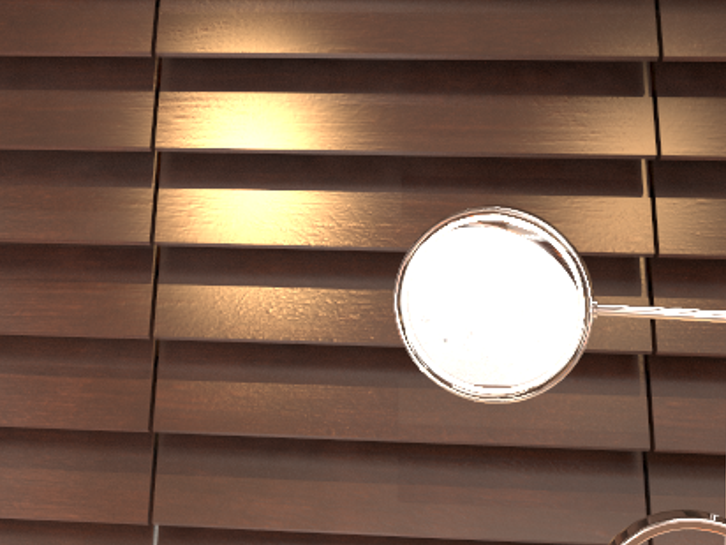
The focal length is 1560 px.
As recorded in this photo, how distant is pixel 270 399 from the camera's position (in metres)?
3.19

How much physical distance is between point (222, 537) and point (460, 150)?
94 centimetres

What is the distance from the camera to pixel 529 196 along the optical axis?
3143mm

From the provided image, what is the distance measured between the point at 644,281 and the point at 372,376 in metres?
0.57

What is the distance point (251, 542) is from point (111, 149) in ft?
2.82

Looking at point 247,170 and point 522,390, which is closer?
point 522,390

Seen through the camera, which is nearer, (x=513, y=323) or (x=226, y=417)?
(x=513, y=323)

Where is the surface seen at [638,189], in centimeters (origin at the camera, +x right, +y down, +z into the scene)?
(54, -17, 315)

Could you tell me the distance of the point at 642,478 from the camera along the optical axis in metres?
3.23

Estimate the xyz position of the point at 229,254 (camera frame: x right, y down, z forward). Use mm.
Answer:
(-272, -36, 3199)

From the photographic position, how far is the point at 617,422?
10.4ft

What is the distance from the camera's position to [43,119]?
3.11m

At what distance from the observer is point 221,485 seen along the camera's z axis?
322 centimetres

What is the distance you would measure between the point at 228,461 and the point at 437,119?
82 centimetres

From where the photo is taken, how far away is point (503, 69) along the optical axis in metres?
3.14

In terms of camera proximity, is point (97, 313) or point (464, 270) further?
point (97, 313)

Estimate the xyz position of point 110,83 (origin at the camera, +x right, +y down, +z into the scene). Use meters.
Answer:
(-0.51, -0.38, 3.13)

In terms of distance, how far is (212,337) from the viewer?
3.13 metres

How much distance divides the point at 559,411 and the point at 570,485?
0.16 meters

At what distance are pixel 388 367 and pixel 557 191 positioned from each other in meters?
0.49

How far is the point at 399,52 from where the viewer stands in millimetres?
3051
